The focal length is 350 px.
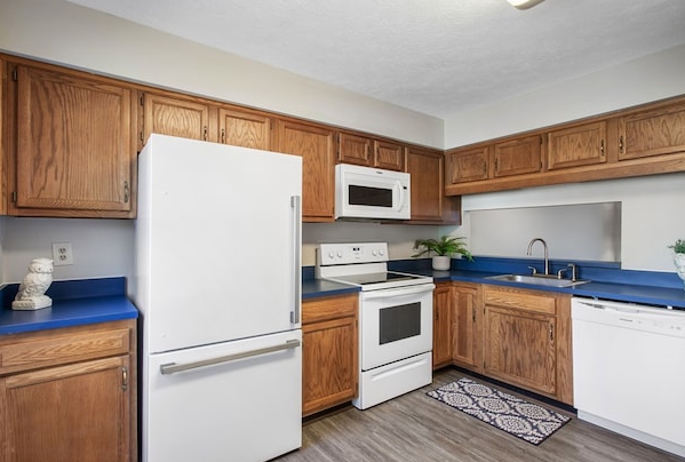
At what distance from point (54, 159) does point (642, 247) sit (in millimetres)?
3783

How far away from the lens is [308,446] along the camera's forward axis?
209cm

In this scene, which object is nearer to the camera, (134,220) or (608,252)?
(134,220)

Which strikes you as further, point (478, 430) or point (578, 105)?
point (578, 105)

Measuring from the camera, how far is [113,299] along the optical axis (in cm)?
205

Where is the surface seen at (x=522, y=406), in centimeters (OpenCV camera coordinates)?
(130, 128, 252)

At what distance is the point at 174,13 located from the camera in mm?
1944

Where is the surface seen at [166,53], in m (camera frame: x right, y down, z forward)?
(-1.05, -1.06, 2.12)

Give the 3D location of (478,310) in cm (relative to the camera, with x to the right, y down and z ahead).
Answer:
(116, 68, 298)

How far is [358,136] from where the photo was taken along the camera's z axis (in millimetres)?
3001

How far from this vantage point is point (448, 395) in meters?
2.72

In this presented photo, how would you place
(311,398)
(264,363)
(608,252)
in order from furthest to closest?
(608,252), (311,398), (264,363)

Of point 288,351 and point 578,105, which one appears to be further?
point 578,105

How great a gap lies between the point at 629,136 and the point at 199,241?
2.85m

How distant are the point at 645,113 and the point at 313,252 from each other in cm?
256

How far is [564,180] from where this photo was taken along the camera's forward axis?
2.76 metres

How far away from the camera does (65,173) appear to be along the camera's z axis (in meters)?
1.85

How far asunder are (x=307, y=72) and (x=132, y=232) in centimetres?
165

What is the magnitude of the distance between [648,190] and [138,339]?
3439mm

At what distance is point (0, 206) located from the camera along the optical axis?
1685mm

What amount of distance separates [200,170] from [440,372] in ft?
8.79

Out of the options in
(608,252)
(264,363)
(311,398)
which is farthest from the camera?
(608,252)

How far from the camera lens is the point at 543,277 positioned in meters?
3.06
